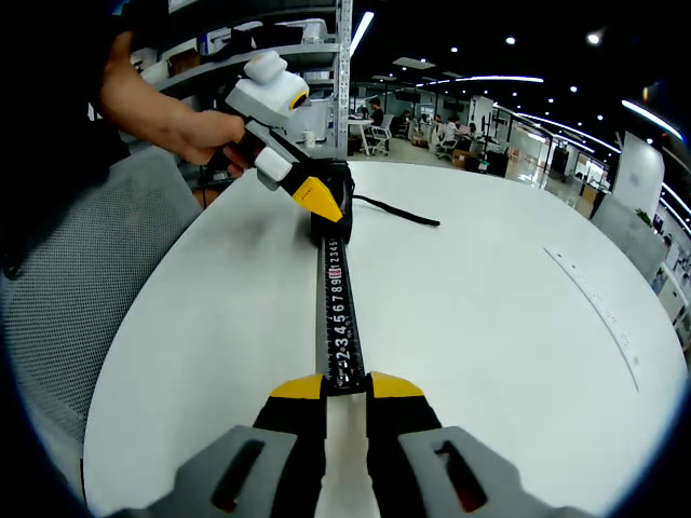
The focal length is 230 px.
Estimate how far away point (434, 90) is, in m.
4.468
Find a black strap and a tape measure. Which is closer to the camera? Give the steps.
Black strap: pixel (382, 205), depth ≈ 32.6 cm
Tape measure: pixel (343, 364), depth ≈ 12.5 cm
Depths: 12.5 < 32.6
Closer: tape measure
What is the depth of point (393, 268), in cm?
22.5
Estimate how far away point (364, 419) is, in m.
0.113
